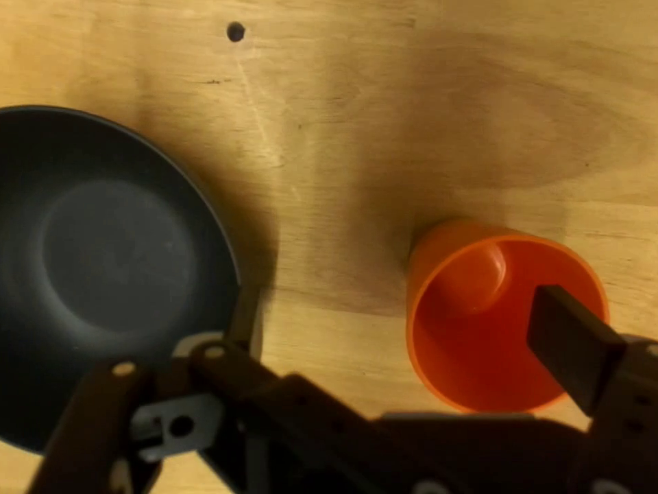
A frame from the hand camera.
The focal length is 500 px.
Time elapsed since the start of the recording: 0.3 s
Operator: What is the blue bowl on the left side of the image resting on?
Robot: The bowl is black, not blue; it rests on the wooden surface.
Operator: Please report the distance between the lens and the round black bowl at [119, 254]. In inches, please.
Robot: 11.4
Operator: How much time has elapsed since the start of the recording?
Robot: 0.3 s
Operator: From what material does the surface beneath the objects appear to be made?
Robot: Light-coloured wood.
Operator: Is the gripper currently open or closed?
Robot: It is open.
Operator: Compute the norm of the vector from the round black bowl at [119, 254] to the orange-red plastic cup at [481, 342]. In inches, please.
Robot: 8.2
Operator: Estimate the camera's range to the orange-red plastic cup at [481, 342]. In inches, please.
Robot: 10.4
